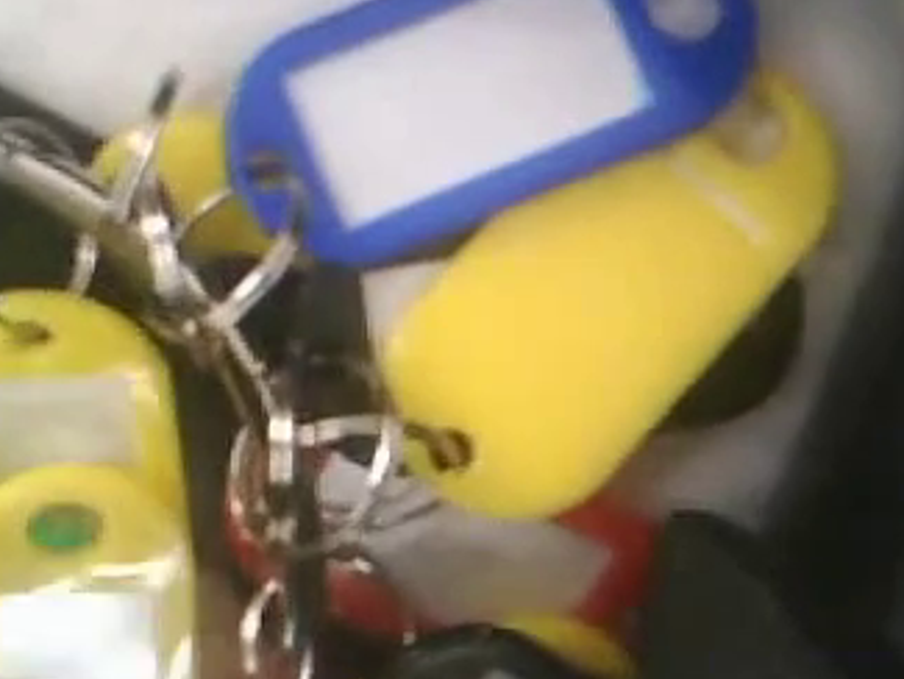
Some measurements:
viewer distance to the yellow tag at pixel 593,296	4 inches
